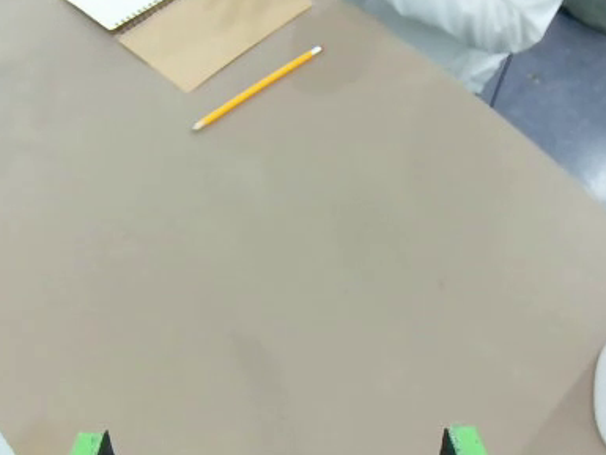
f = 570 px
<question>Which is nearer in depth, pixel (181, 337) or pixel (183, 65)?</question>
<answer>Pixel (181, 337) is closest.</answer>
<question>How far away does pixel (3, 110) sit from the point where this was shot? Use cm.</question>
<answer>59 cm or so.</answer>
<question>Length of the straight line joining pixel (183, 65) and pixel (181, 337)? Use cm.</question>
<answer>31 cm or so.</answer>
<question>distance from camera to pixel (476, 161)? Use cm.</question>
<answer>58 cm.</answer>
